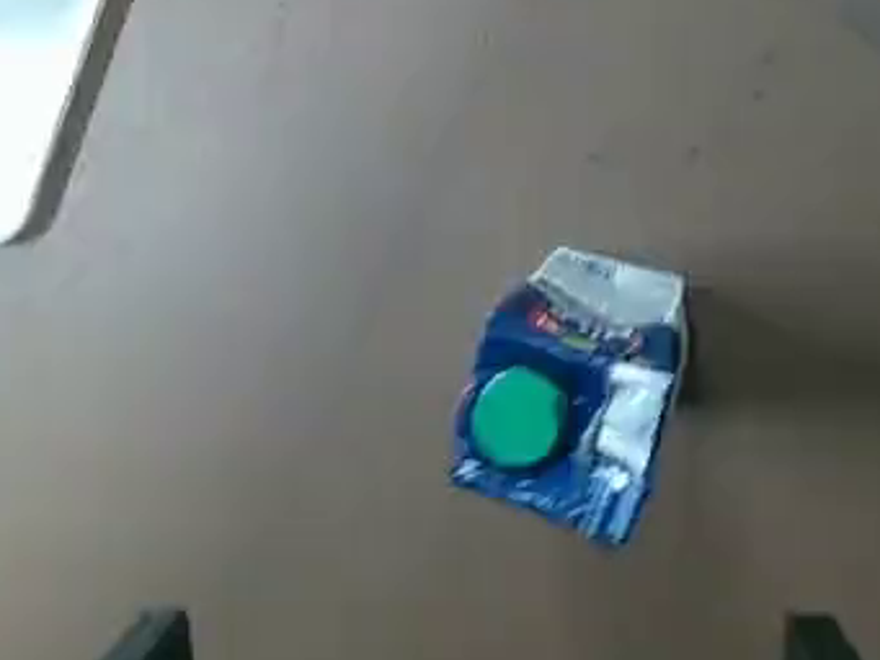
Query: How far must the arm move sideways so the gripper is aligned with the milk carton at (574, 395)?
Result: 1.6 centimeters right
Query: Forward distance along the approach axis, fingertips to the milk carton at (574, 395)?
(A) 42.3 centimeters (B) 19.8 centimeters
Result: (B)
